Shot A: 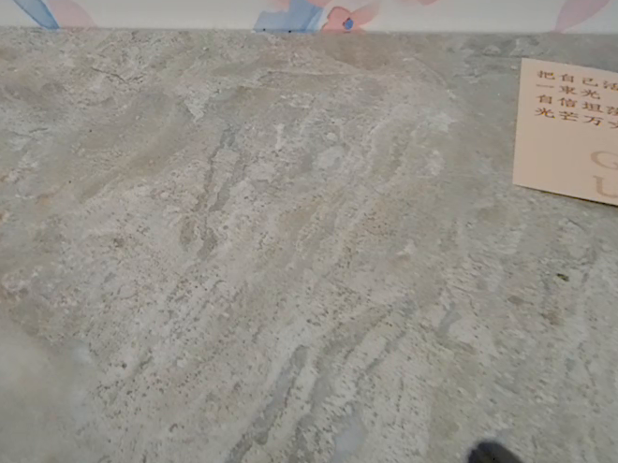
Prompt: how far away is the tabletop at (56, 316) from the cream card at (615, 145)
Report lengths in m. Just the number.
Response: 0.312

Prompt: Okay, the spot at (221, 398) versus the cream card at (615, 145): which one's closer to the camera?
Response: spot at (221, 398)

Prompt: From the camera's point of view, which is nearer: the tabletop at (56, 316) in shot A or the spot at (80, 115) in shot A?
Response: tabletop at (56, 316) in shot A

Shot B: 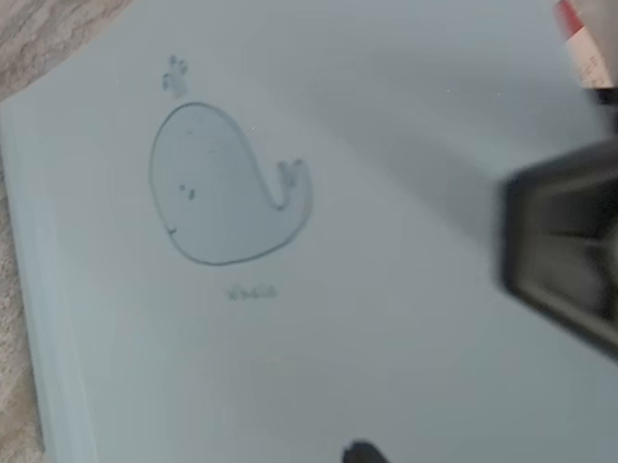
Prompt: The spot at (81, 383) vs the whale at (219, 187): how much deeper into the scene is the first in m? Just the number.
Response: 0.074

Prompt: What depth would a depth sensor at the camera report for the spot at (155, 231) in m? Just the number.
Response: 0.199

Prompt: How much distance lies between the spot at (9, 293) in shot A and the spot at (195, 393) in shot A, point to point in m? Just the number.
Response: 0.091

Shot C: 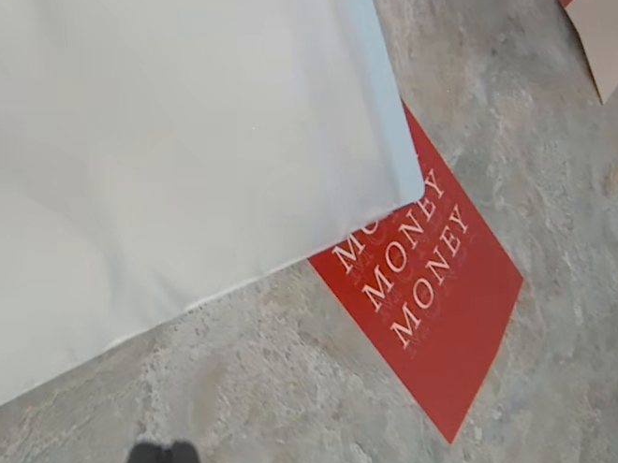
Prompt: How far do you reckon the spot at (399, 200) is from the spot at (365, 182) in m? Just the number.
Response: 0.023

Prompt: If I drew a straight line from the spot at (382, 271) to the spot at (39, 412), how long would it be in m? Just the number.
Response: 0.157

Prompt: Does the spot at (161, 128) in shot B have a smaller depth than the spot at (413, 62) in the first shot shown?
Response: Yep.

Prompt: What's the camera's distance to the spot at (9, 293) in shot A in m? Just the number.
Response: 0.258

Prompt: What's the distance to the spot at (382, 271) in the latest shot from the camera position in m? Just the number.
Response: 0.298

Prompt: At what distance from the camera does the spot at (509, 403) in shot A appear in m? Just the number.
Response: 0.264

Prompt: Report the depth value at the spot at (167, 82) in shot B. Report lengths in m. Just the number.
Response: 0.180

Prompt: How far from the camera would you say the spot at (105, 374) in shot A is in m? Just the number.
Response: 0.240

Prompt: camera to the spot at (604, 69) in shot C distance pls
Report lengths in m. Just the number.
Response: 0.432

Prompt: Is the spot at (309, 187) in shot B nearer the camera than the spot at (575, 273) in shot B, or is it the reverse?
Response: spot at (575, 273) in shot B

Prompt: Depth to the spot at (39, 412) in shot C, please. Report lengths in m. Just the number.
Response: 0.197

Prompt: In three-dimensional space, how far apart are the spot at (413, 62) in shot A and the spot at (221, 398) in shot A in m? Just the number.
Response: 0.280

